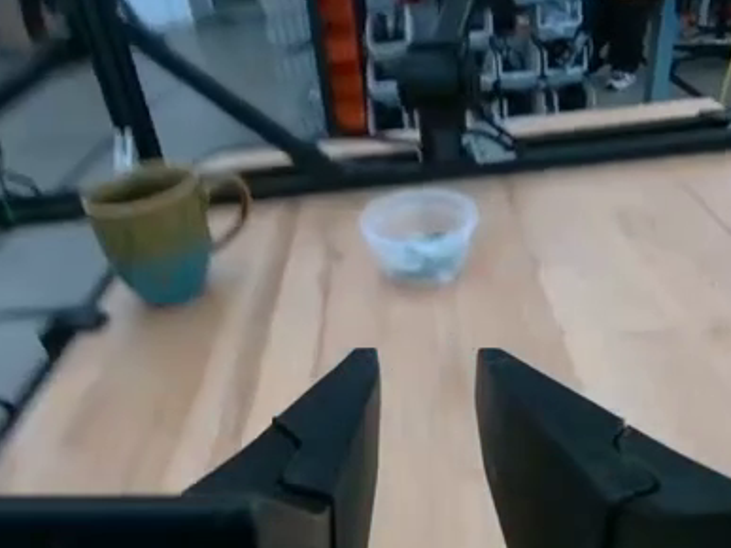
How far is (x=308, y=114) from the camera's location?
8.483ft

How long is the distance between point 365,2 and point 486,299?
2041 mm

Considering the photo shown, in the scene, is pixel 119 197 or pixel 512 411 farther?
pixel 119 197

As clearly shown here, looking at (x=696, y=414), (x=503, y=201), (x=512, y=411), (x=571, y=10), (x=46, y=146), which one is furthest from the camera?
(x=46, y=146)

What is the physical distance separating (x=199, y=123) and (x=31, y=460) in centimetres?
311.1

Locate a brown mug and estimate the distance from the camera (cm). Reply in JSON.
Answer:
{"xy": [161, 233], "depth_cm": 51.0}

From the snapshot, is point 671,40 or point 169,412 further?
point 671,40

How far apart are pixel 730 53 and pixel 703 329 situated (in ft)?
11.05

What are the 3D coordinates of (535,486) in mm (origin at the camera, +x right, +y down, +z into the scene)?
(22, 27, 77)

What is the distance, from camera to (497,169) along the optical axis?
2.316 ft

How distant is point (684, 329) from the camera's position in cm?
44.8

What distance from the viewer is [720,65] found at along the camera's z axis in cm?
312.5

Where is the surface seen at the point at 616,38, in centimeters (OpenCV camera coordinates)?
(93.0, -87.0, 222.9)

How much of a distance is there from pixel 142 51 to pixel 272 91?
10.041 ft

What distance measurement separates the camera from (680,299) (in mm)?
478

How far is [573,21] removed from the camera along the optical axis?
77.43 inches

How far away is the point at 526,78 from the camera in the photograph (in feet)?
6.74

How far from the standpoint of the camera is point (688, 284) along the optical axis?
0.49 meters
